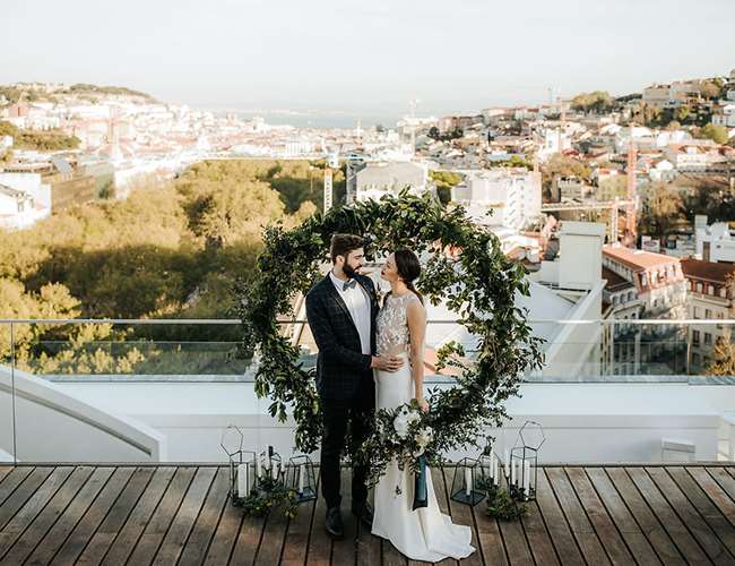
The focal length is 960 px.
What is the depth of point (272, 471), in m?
3.828
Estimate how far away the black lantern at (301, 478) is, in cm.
390.2
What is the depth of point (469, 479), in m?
3.867
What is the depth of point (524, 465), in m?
3.803
